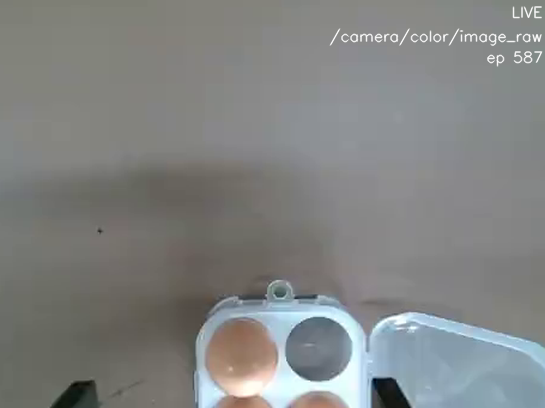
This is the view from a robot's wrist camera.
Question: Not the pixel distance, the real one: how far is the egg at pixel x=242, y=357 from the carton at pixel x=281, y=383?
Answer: about 0.042 m

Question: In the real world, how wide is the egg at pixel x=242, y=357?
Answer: about 0.041 m

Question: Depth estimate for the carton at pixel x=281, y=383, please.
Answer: about 0.284 m

